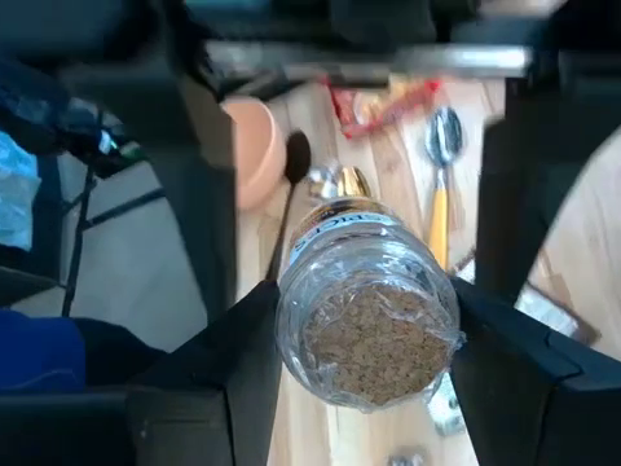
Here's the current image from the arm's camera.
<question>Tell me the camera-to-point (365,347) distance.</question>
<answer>7.9 cm</answer>
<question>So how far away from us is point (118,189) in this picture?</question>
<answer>233.6 cm</answer>
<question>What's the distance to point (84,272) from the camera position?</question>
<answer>221.1 cm</answer>
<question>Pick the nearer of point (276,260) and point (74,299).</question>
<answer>Point (276,260)</answer>
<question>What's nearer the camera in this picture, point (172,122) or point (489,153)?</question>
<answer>Point (172,122)</answer>
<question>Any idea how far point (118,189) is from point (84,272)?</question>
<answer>47.1 cm</answer>
